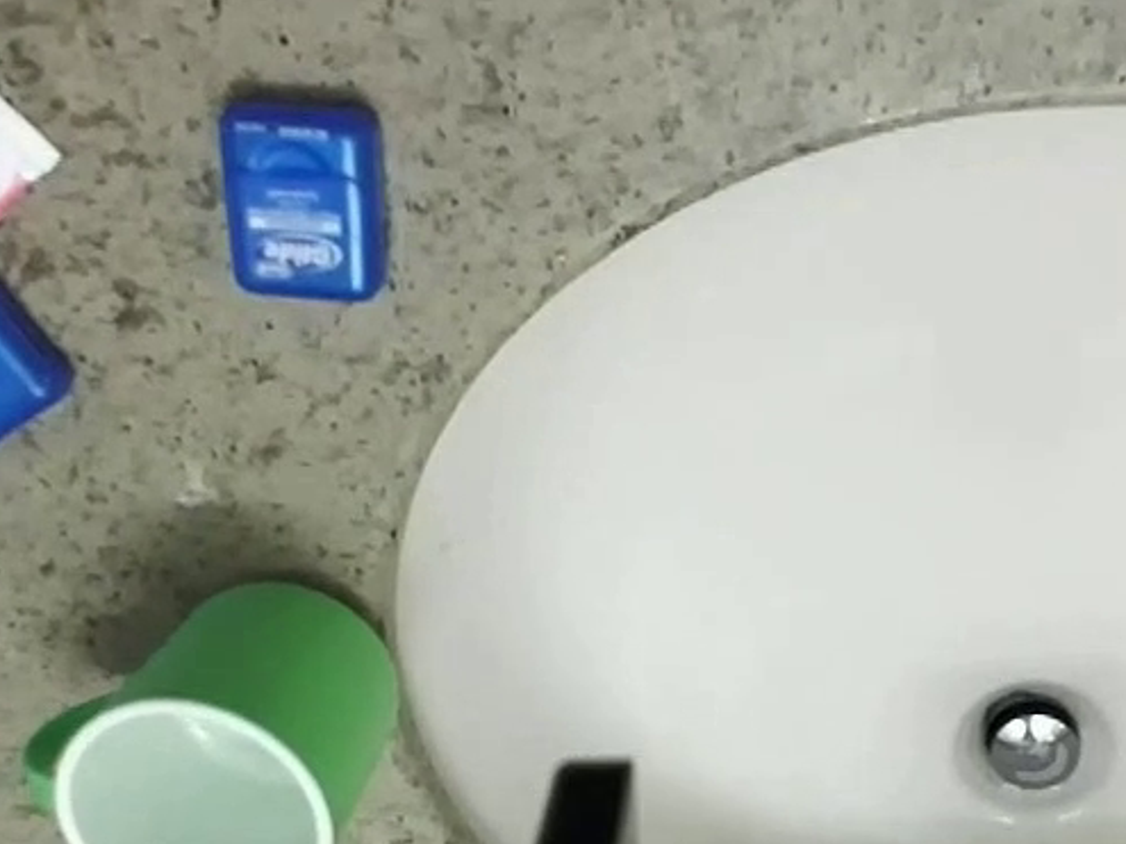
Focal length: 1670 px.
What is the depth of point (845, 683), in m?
0.534
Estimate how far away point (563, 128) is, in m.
0.448
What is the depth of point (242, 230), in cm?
45.1
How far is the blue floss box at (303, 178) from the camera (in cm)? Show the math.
Physical span ≈ 5.1 cm
Edge pixels: (303, 101), (303, 296)
Apparent span = 296 - 101 = 195 px
Distance from the camera = focal length · physical span / apparent span = 1670 · 5.1 / 195 = 43.7 cm
